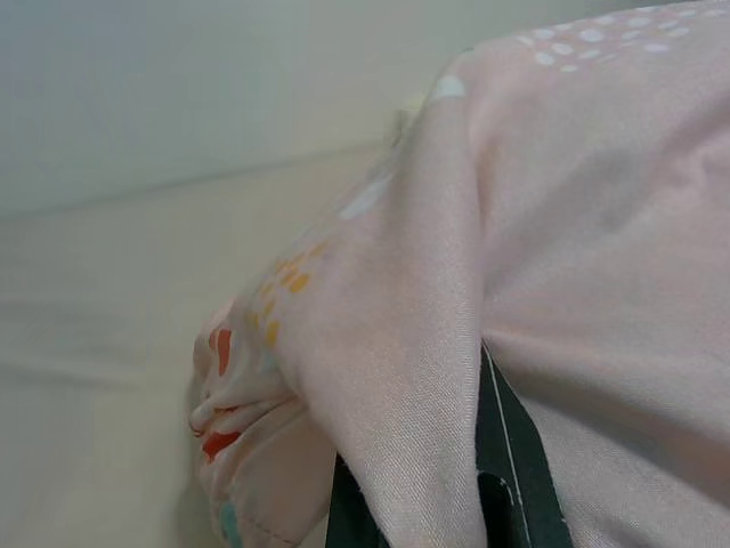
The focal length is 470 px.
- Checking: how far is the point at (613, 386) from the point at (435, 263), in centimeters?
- 4.0 cm
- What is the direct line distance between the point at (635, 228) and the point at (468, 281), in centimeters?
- 5.7 cm
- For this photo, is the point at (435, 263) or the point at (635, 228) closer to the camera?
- The point at (435, 263)
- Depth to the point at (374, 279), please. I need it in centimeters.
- 9.0 cm
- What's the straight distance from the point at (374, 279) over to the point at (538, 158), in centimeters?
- 5.7 cm
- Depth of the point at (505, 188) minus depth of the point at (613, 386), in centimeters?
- 2.6 cm
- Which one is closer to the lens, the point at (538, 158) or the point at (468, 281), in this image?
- The point at (468, 281)
